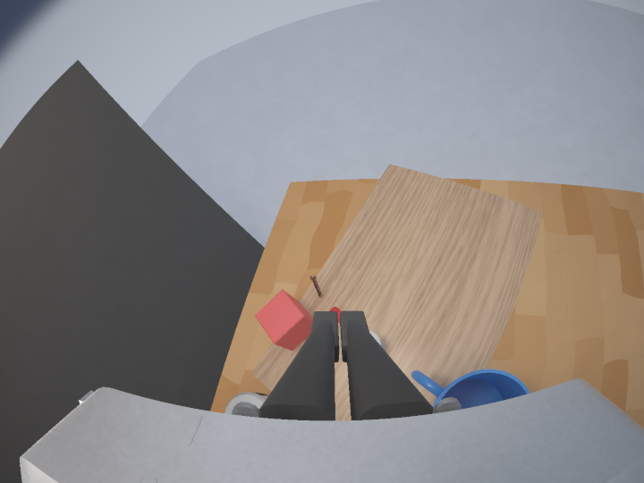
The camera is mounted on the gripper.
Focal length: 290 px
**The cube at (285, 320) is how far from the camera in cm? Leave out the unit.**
35.4

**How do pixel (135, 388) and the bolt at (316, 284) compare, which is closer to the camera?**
bolt at (316, 284)

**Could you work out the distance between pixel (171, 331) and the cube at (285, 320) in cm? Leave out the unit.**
44.6

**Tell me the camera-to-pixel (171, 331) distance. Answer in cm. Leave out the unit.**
62.9

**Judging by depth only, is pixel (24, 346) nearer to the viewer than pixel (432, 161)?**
yes

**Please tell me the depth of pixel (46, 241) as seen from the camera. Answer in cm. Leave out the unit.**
35.4

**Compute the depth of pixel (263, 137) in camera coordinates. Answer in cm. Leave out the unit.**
204.2

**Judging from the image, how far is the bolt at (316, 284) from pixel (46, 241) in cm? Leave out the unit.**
49.7

